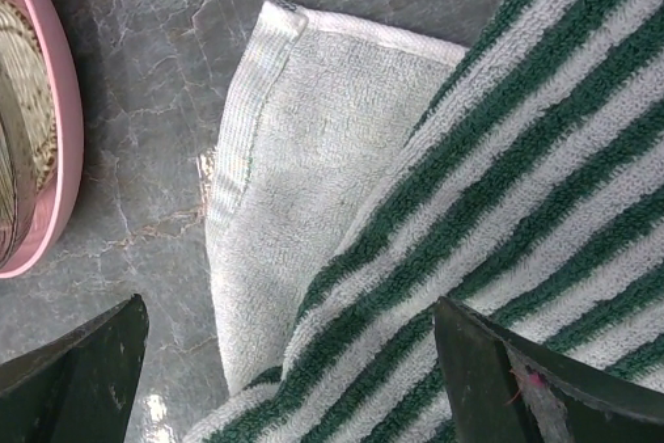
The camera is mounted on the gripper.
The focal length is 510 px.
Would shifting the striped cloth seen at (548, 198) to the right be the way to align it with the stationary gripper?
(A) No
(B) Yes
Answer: A
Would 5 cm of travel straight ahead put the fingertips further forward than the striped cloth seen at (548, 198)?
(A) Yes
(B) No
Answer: A
